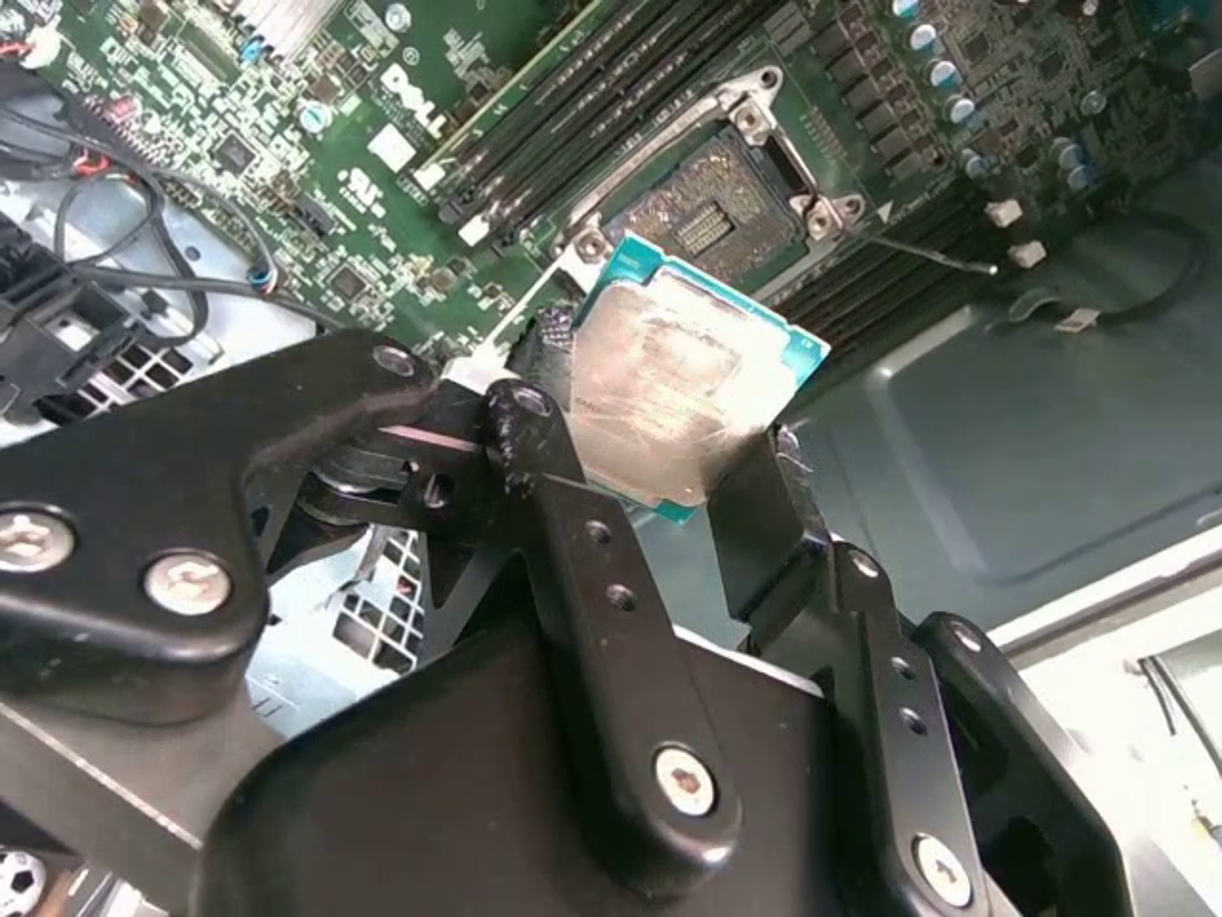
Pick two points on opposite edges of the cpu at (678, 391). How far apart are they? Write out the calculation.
True size ≈ 4.1 cm
Edge pixels: (571, 331), (752, 434)
Size in the image = √((752 − 571)² + (434 − 331)²) = 208 px
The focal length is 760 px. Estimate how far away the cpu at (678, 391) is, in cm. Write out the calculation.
Depth = focal length × true size / size in the image = 760 × 4.1 / 208 = 15.0 cm
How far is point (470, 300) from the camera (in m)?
0.303
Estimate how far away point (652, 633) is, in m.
0.076
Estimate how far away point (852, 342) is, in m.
0.309
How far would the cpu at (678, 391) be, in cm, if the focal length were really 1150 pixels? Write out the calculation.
Depth = focal length × true size / size in the image = 1150 × 4.1 / 208 = 22.7 cm
